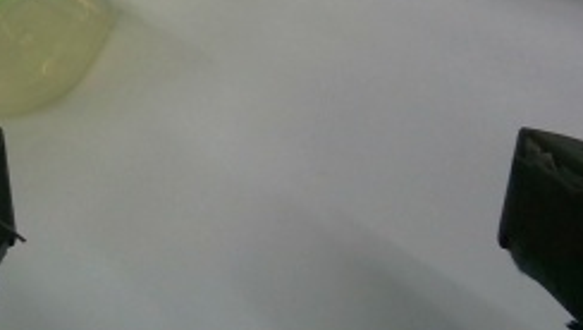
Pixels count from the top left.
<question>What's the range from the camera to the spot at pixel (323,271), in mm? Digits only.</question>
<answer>141</answer>
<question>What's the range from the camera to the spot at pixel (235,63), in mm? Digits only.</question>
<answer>176</answer>
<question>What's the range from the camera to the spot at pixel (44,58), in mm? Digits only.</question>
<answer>187</answer>
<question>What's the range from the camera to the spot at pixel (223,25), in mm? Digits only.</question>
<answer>185</answer>
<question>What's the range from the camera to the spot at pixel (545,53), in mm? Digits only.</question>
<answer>166</answer>
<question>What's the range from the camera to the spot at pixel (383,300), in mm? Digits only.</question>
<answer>137</answer>
